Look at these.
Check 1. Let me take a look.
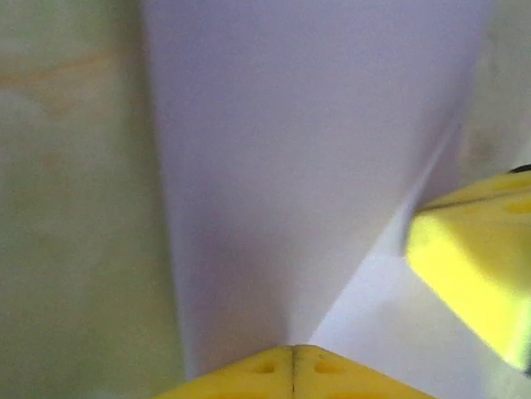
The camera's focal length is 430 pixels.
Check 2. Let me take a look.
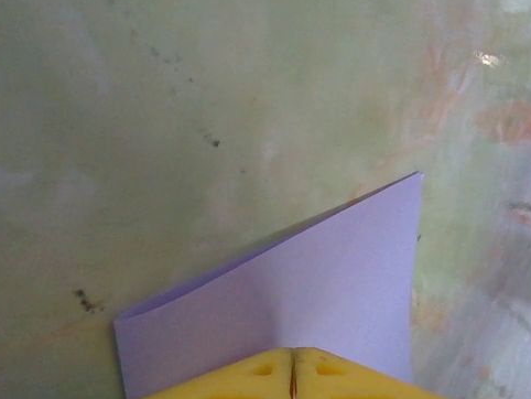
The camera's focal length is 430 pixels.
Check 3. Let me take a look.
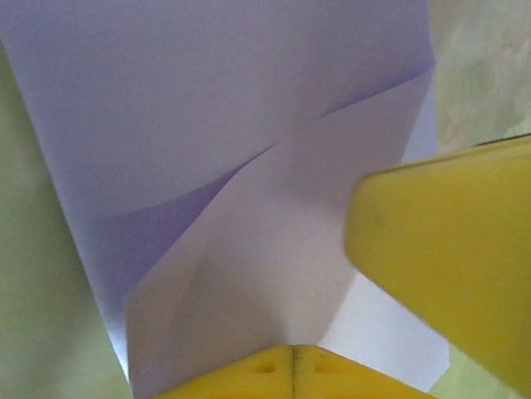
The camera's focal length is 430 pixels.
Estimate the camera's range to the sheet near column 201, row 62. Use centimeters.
7.2cm.

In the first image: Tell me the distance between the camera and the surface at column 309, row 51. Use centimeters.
8.5cm.

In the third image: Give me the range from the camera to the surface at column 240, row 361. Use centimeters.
8.3cm.

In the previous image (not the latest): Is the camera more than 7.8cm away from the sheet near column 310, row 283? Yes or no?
Yes.

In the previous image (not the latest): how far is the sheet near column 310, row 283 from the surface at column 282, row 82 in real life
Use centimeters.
4.6cm.

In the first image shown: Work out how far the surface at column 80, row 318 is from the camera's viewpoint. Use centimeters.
6.6cm.

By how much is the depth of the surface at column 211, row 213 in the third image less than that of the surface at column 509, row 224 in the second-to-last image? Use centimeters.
14.5cm.

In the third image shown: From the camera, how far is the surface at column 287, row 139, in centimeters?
8.6cm.

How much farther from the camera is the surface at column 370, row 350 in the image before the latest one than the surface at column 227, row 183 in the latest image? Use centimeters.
5.2cm.

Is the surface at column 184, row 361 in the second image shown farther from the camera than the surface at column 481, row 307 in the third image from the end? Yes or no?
No.

